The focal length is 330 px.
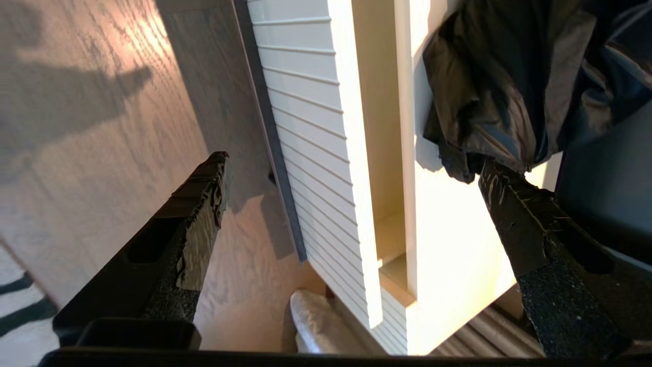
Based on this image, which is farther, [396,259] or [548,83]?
[396,259]

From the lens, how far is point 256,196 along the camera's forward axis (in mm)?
707

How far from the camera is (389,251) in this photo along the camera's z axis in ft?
1.41

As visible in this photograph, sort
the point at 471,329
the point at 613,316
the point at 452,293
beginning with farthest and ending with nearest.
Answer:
the point at 471,329, the point at 452,293, the point at 613,316

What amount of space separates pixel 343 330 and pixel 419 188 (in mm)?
589

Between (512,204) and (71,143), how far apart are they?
61.0 centimetres

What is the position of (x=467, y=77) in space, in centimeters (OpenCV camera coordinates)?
(9.9, -7.6, 23.3)

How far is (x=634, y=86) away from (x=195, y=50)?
0.56 meters

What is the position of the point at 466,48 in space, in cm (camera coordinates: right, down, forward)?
(10.2, -9.9, 23.9)

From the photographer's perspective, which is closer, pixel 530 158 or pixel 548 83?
pixel 548 83

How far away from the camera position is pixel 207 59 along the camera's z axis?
1.844 feet

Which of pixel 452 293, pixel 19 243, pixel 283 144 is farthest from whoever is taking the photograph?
pixel 19 243

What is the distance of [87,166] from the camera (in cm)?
52.3

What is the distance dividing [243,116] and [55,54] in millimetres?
287

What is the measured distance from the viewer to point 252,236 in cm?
73.7

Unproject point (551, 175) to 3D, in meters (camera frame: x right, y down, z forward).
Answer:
(0.328, -0.014, 0.475)

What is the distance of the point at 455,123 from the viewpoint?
0.24 metres

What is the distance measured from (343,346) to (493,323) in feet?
1.10

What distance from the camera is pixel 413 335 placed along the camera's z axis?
0.42 meters

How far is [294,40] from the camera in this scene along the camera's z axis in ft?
0.87

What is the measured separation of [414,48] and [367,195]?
0.12 m

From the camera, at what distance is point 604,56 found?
0.22 m

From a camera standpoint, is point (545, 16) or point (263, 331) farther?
point (263, 331)
